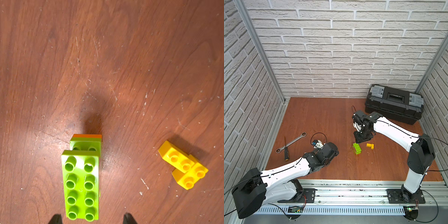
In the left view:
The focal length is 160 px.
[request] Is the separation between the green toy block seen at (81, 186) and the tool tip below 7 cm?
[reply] Yes.
